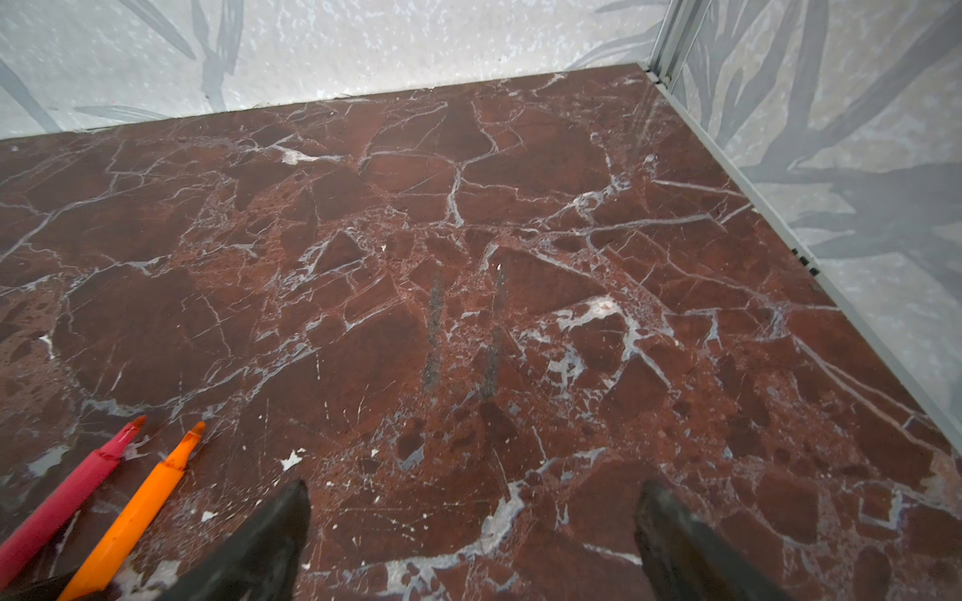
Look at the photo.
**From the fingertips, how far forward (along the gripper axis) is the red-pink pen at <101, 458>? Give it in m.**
0.084 m.

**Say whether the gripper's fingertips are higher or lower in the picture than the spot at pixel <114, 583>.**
Higher.

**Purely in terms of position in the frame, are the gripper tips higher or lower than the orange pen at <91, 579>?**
Higher.

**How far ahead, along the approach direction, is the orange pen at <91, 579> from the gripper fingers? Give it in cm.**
3.8 cm.

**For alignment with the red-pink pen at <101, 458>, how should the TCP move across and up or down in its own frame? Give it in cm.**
Left: 22.1 cm and down: 8.3 cm.

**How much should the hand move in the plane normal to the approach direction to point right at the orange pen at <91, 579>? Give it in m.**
Left: 0.198 m and down: 0.115 m.

